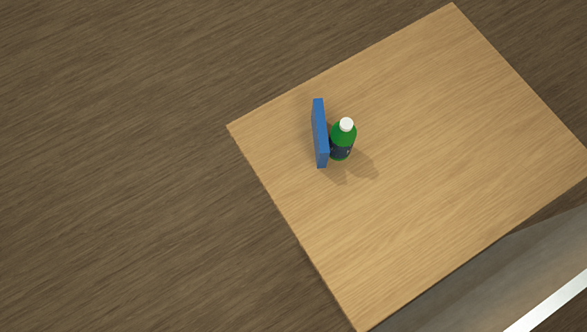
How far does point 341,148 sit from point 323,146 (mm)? 49 millimetres.
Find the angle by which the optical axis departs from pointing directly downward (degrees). 20°.
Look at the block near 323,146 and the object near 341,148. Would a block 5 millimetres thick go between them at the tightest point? Yep.
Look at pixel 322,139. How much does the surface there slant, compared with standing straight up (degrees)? 90°.
